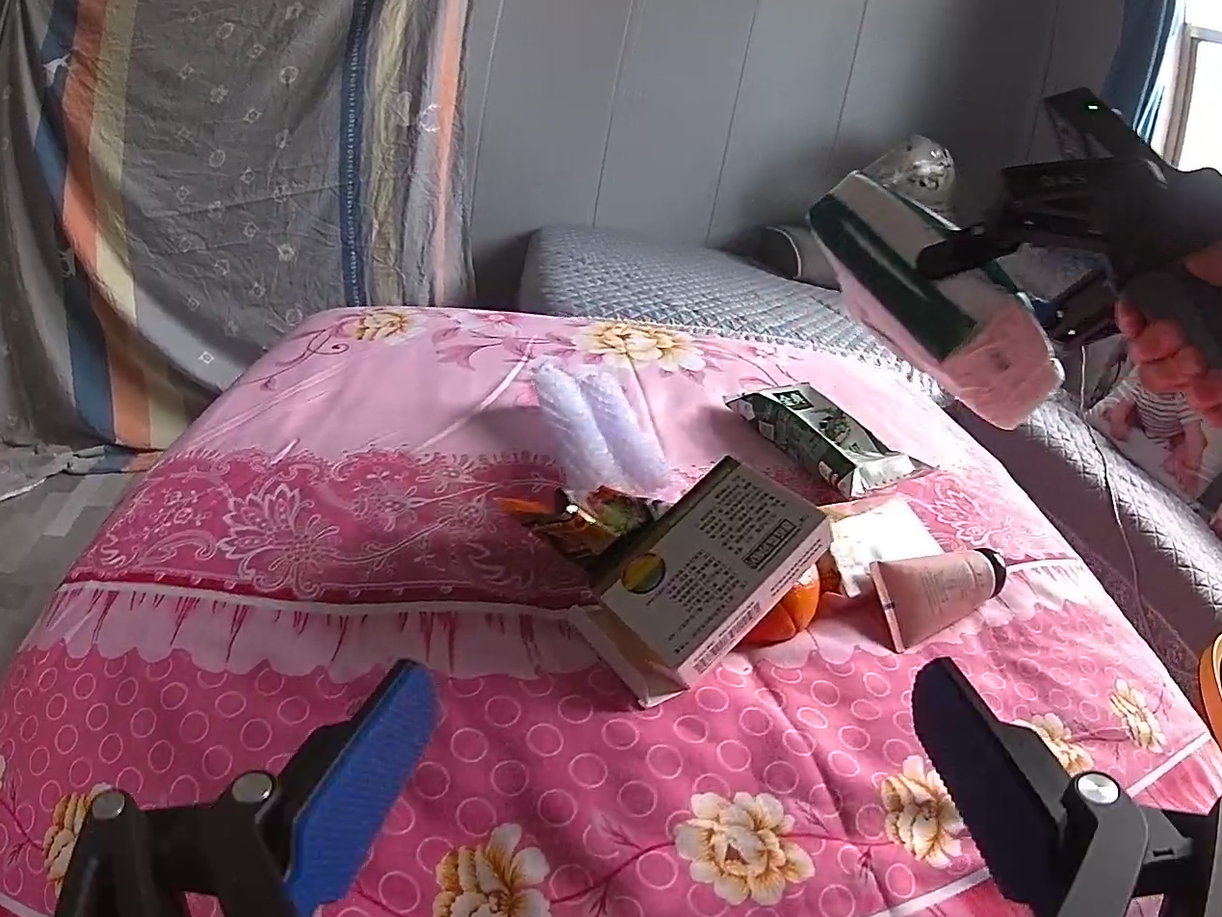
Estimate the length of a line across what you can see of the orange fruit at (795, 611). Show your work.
Real size ≈ 4.5 cm
Opposite edges: (761, 647), (822, 583)
Apparent size = √((822 − 761)² + (647 − 583)²) = 88 px
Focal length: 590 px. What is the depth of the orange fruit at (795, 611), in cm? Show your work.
Depth = focal length × real size / apparent size = 590 × 4.5 / 88 = 30.2 cm
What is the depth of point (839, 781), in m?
0.215
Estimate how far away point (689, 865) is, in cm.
17.7
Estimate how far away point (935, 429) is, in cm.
53.7
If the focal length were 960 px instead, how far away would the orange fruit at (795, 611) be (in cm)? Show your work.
Depth = focal length × real size / apparent size = 960 × 4.5 / 88 = 49.1 cm
